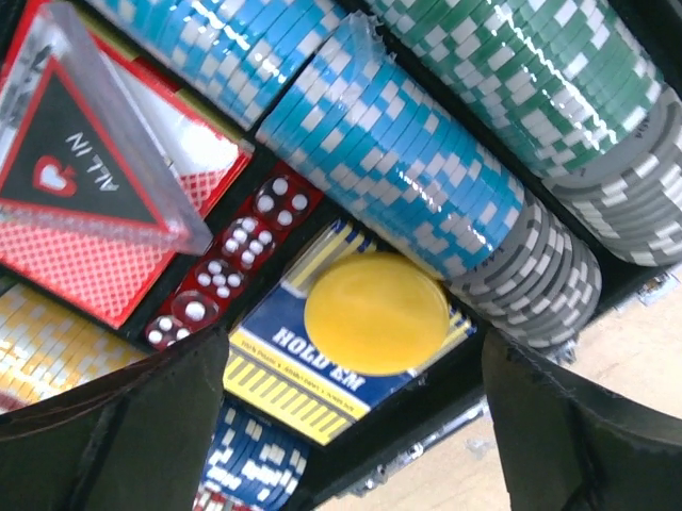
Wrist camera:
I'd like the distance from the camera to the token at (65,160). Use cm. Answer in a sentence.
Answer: Relative to the camera, the token at (65,160) sits at a depth of 13.2 centimeters.
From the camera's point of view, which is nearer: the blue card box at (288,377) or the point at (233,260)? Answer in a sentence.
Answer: In the comparison between the blue card box at (288,377) and the point at (233,260), the closer to the camera is the point at (233,260).
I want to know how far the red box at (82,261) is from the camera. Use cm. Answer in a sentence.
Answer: The red box at (82,261) has a depth from the camera of 16.2 centimeters.
